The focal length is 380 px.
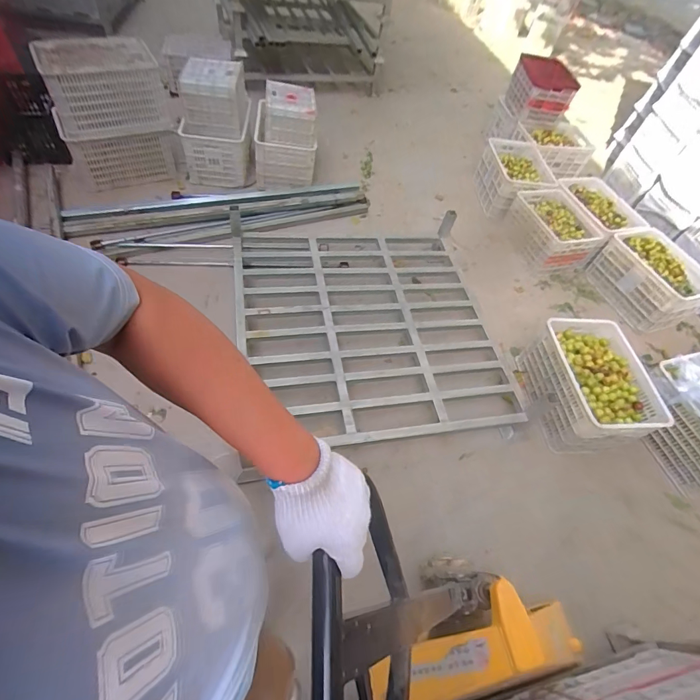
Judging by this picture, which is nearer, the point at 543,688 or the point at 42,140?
the point at 543,688

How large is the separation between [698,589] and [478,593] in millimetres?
1087

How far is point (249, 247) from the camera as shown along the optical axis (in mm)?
1925

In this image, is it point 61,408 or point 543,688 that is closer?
point 61,408

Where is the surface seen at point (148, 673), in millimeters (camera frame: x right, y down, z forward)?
(-114, 184, 219)

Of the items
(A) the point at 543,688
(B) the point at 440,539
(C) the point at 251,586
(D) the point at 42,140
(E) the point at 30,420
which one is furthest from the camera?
(D) the point at 42,140

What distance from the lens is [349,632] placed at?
1.267 feet

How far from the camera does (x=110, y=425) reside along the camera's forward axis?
24.2cm

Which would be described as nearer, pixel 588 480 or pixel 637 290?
pixel 588 480

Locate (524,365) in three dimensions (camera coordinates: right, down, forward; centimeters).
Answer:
(88.8, 7.7, 195.0)

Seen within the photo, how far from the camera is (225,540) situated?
33.1cm

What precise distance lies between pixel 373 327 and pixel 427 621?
1.20 meters

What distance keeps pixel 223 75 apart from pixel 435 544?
7.505 ft

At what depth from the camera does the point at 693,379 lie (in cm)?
157.0

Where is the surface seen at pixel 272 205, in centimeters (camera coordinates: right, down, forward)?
(-43.7, -81.7, 215.7)

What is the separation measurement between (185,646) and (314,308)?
1543mm

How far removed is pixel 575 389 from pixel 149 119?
2.29 metres

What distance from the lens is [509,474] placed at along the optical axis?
1558 mm

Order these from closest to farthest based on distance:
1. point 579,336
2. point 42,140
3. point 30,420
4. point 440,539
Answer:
point 30,420 < point 440,539 < point 579,336 < point 42,140

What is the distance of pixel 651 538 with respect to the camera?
1562 mm

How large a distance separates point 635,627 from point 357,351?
139.8 cm

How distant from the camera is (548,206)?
2.52 metres

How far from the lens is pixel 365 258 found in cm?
204.0
